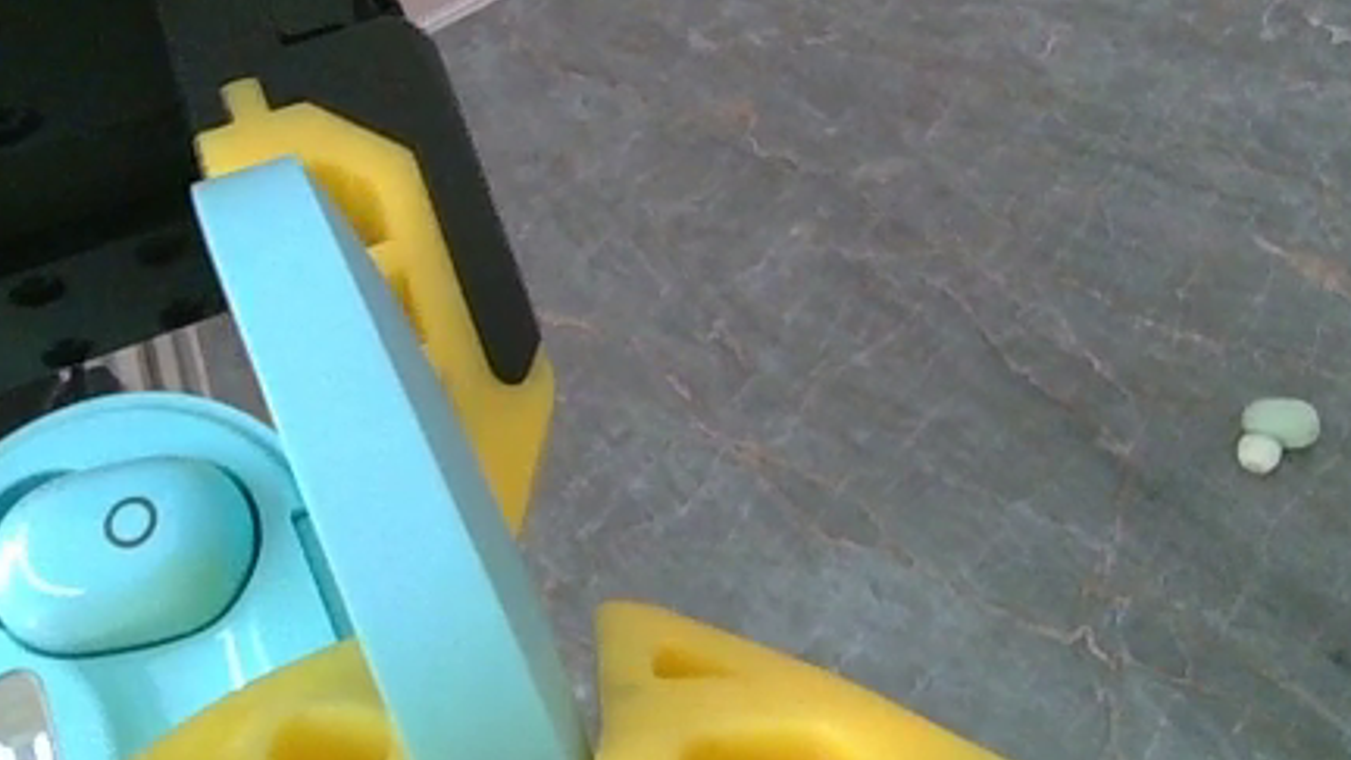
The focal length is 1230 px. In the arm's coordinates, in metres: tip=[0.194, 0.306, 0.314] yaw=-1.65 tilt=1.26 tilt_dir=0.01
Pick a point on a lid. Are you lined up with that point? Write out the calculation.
Lid: pixel (383, 498)
Where the gripper would land if lowered vertically: (571, 665)
Gap right in the picture ≈ -0.004 m
Gap up in the picture ≈ -0.002 m
Picture right, in the arm's axes = (cos(yaw), sin(yaw)) = (cos(-1.65), sin(-1.65)) = (-0.079, -0.997)
Picture up, in the arm's axes = (-sin(yaw), cos(yaw)) = (0.997, -0.079)
Move = gap right * picture right + gap up * picture up = -0.004 * (-0.079, -0.997) + (-0.002) * (0.997, -0.079) = (-0.002, 0.004) m
Goal = tip + move = (0.194, 0.306) + (-0.002, 0.004) = (0.192, 0.310) m
Distance to move = sqrt((-0.002)^2 + 0.004^2) = 0.004 m
Lined up (within 0.02 m)? 0.004 < 0.02, so yes
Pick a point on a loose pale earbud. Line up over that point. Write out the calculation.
Loose pale earbud: pixel (1277, 430)
Where the gripper would land if lowered vertically: (571, 665)
Gap right in the picture ≈ 0.151 m
Gap up in the picture ≈ 0.180 m
Picture right, in the arm's axes = (cos(yaw), sin(yaw)) = (cos(-1.65), sin(-1.65)) = (-0.079, -0.997)
Picture up, in the arm's axes = (-sin(yaw), cos(yaw)) = (0.997, -0.079)
Move = gap right * picture right + gap up * picture up = 0.151 * (-0.079, -0.997) + 0.180 * (0.997, -0.079) = (0.168, -0.165) m
Goal = tip + move = (0.194, 0.306) + (0.168, -0.165) = (0.362, 0.141) m
Distance to move = sqrt(0.168^2 + (-0.165)^2) = 0.235 m
Lined up already (within 0.02 m)? 0.235 >= 0.02, so no
